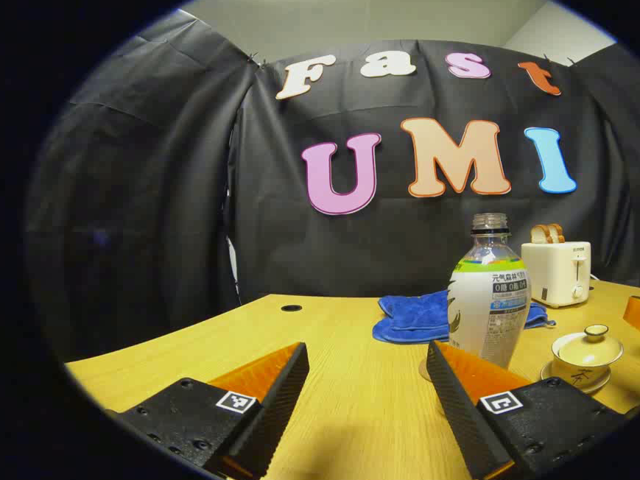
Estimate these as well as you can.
**Question:** Given 30 centimetres, is pixel (499, 252) nearer the camera than that?
**Answer:** yes

**Question:** Between pixel (483, 149) and pixel (336, 118), which is nearer the lens? Reply in plain English.
**Answer:** Out of pixel (336, 118) and pixel (483, 149), closest to the camera is pixel (483, 149).

**Question:** From the camera, how far is pixel (322, 226)? Report lengths in centimeters. Round it. Reply in plain English.
**Answer:** Measured from the camera, pixel (322, 226) is 71 centimetres away.

**Question:** Camera distance of pixel (467, 126)? Report lengths in centimeters. Round it. Reply in plain English.
**Answer:** The photo places pixel (467, 126) at a depth of 59 centimetres.

**Question:** What's the z-distance of pixel (501, 307) from the camera? Report lengths in centimeters. Round it. Reply in plain English.
**Answer:** The z-distance from the camera to pixel (501, 307) is 11 centimetres.

**Question:** Camera distance of pixel (428, 340)? Report lengths in centimeters. Round it. Reply in plain English.
**Answer:** Judging by eye, pixel (428, 340) is 29 centimetres from the camera.

